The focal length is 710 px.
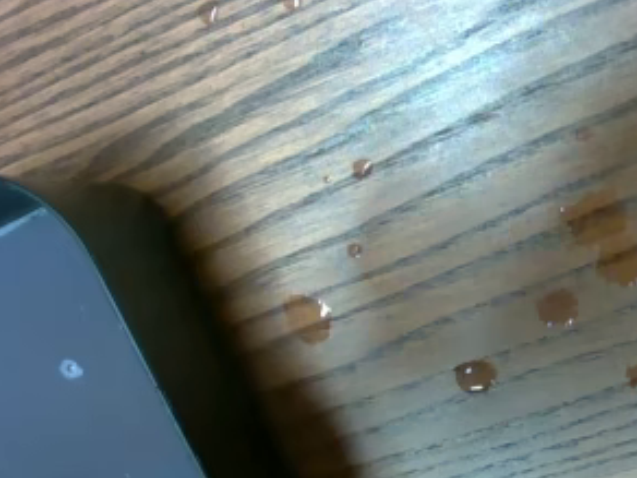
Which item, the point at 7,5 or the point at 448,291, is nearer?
the point at 448,291

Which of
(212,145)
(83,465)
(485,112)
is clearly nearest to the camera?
(485,112)

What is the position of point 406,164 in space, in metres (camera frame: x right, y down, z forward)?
(0.021, -0.017, 0.164)

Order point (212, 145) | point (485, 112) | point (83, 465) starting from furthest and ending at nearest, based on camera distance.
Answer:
1. point (83, 465)
2. point (212, 145)
3. point (485, 112)

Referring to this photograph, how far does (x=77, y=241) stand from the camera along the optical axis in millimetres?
145

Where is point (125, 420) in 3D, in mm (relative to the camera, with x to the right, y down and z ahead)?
(-50, 49, 196)

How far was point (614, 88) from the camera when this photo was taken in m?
0.146

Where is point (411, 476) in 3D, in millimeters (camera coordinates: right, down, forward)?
(24, 62, 179)

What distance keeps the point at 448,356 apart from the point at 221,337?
0.058m

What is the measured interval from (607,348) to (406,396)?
0.051 meters

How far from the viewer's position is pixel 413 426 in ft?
0.578

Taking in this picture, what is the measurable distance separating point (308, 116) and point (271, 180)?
1.8 centimetres

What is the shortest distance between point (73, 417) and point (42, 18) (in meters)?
0.102

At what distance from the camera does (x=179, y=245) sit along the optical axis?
0.186 m

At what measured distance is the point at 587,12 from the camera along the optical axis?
145 mm

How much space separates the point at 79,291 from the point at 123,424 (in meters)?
0.037

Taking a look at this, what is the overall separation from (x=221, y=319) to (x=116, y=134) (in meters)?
0.052

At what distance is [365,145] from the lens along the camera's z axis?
0.544ft

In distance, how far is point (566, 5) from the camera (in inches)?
5.75

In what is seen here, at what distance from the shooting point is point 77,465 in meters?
0.204

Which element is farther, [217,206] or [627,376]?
[217,206]

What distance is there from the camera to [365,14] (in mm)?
160
